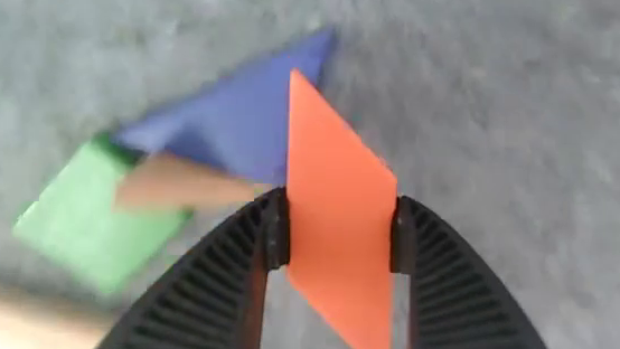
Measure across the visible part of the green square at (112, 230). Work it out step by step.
True span ≈ 3.6 cm
Opposite edges: (54, 179), (147, 261)
Span in pixels = sqrt((147 - 54)^2 + (261 - 179)^2) = 124 px
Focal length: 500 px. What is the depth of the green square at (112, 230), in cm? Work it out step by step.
Depth = focal length * true span / span in pixels = 500 * 3.6 / 124 = 14.5 cm
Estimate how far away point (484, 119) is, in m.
0.16
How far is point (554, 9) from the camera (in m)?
0.15
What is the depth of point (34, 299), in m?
0.16
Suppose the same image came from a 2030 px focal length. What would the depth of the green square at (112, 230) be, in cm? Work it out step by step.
Depth = focal length * true span / span in pixels = 2030 * 3.6 / 124 = 58.9 cm
